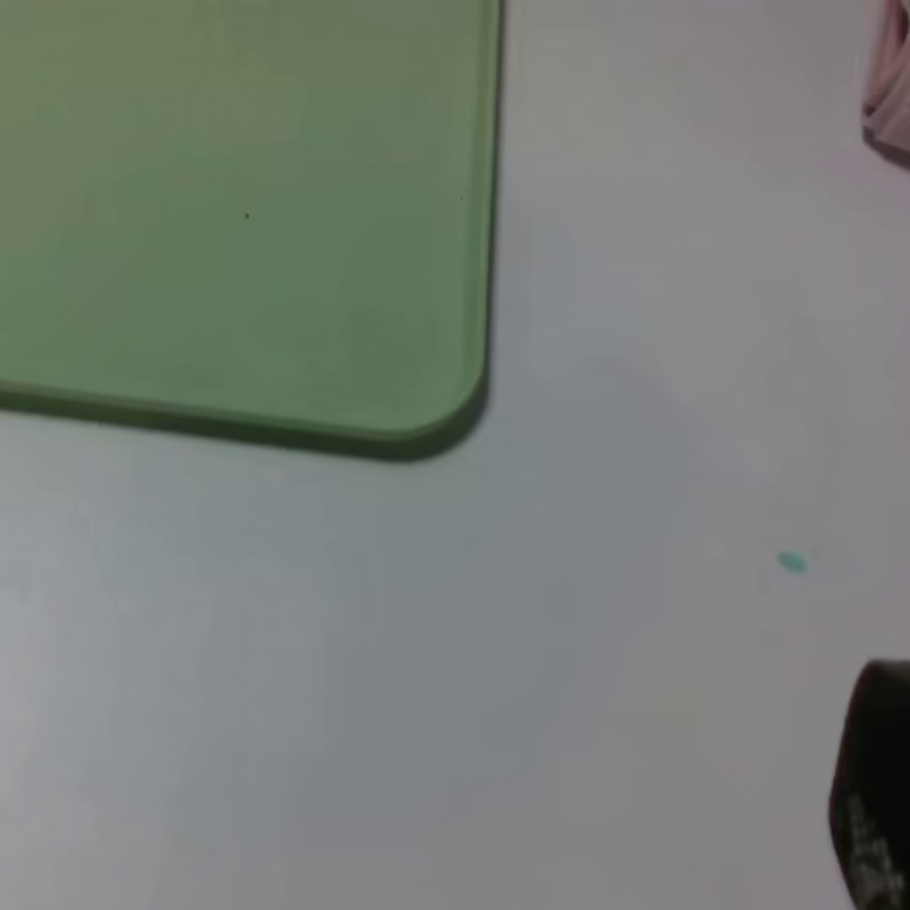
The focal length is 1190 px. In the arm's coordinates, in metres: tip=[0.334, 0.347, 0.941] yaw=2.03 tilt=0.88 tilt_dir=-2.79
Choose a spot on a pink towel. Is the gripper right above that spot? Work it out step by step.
Pink towel: at (881, 122)
Spot straight below the gripper: below the image
Gap right in the image ≈ 0.230 m
Gap up in the image ≈ 0.274 m
Image right, in the arm's axes = (cos(yaw), sin(yaw)) = (cos(2.03), sin(2.03)) = (-0.443, 0.896)
Image up, in the arm's axes = (-sin(yaw), cos(yaw)) = (-0.896, -0.443)
Move = gap right × image right + gap up × image up = 0.230 × (-0.443, 0.896) + 0.274 × (-0.896, -0.443) = (-0.347, 0.085) m
Target = tip + move = (0.334, 0.347) + (-0.347, 0.085) = (-0.013, 0.432) m
Length of the move = √((-0.347)² + 0.085²) = 0.357 m
Lined up (within 0.02 m)? 0.357 ≥ 0.02, so no
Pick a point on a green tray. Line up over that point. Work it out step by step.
Green tray: at (204, 214)
Spot straight below the gripper: below the image
Gap right in the image ≈ -0.009 m
Gap up in the image ≈ 0.226 m
Image right, in the arm's axes = (cos(yaw), sin(yaw)) = (cos(2.03), sin(2.03)) = (-0.443, 0.896)
Image up, in the arm's axes = (-sin(yaw), cos(yaw)) = (-0.896, -0.443)
Move = gap right × image right + gap up × image up = -0.009 × (-0.443, 0.896) + 0.226 × (-0.896, -0.443) = (-0.199, -0.108) m
Target = tip + move = (0.334, 0.347) + (-0.199, -0.108) = (0.135, 0.239) m
Length of the move = √((-0.199)² + (-0.108)²) = 0.226 m
Lined up to begin with (within 0.02 m)? 0.226 ≥ 0.02, so no
